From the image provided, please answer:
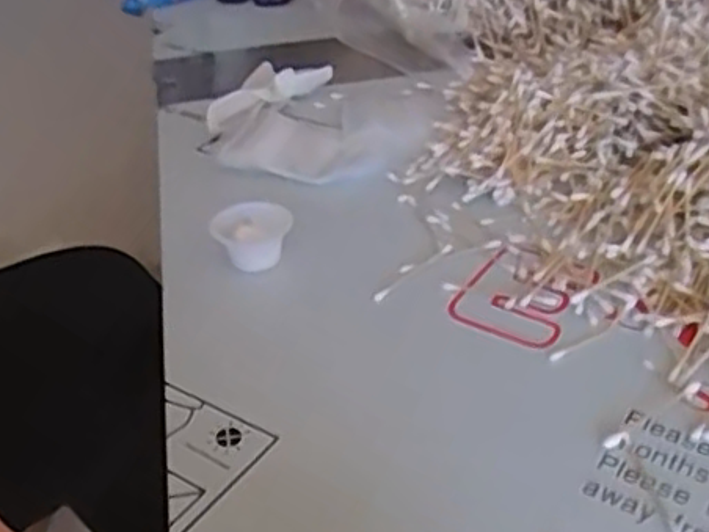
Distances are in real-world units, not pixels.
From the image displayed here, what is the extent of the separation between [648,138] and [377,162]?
7.97 inches

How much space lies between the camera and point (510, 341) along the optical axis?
1.761 feet

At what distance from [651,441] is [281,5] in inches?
28.36

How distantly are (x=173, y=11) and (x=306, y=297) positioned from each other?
1.947 ft

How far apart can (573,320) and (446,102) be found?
0.970 ft

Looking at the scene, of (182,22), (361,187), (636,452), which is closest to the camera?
(636,452)

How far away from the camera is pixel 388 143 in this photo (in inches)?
28.30

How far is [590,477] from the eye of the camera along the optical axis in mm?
447

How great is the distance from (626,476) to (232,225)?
29.5cm

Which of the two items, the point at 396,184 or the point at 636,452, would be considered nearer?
the point at 636,452

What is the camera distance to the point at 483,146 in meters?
0.664

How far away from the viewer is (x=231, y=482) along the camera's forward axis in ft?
1.499

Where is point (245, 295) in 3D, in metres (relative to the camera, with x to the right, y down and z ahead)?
(-0.072, 0.020, 0.594)

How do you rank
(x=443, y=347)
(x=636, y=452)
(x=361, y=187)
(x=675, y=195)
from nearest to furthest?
(x=636, y=452), (x=443, y=347), (x=675, y=195), (x=361, y=187)

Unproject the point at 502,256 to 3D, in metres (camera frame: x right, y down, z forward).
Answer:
(0.097, -0.006, 0.597)

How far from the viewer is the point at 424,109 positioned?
777 millimetres

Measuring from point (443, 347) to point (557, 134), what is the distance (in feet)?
0.706

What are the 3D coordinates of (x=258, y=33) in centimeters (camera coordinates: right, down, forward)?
(-11.0, -26.4, 103.0)

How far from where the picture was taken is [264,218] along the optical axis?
0.605 metres

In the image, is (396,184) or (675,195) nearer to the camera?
(675,195)

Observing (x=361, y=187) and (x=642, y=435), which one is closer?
(x=642, y=435)

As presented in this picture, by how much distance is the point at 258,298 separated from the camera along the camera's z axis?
1.943 ft

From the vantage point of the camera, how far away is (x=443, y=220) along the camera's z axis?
2.090 feet
